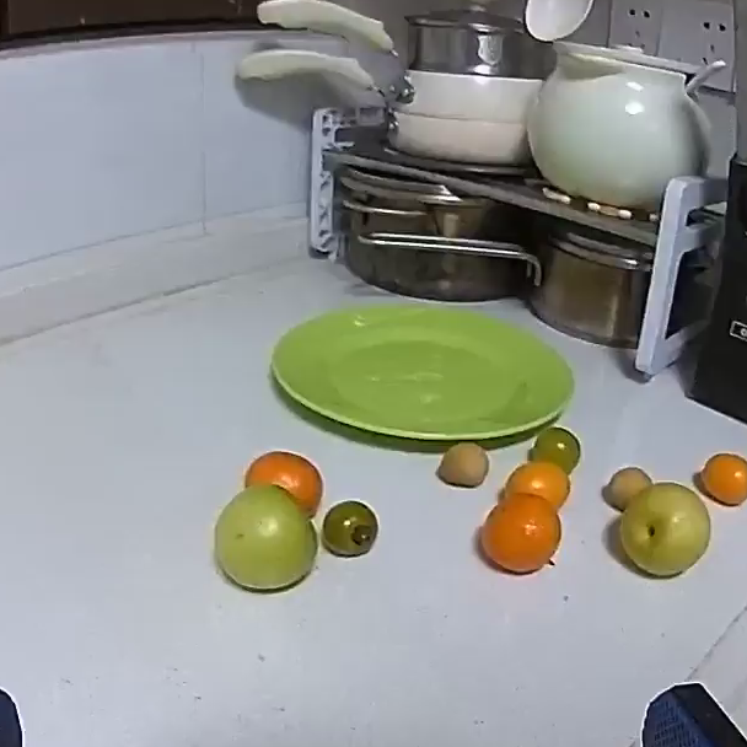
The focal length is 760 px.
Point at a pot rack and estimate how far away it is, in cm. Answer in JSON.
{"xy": [672, 279], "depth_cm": 52.4}
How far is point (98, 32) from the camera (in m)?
0.615
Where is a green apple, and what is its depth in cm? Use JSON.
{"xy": [264, 539], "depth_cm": 35.0}
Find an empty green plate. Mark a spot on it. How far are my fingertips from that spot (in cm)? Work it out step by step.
Where the fingertips would meet: at (330, 671), depth: about 13.1 cm
Empty green plate: at (420, 376), depth: about 56.5 cm
Ahead = object depth - fingertip depth = 56.5 - 13.1 = 43.4 cm
Right of the fingertips: about 6.7 cm
Down from the fingertips: about -10.9 cm
Distance = sqrt(ahead^2 + right^2 + down^2) = sqrt(43.4^2 + 6.7^2 + (-10.9)^2) = 45.2 cm
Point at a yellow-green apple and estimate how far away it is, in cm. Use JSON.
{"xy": [665, 528], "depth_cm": 36.3}
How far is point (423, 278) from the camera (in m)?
0.707
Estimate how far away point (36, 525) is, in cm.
40.8
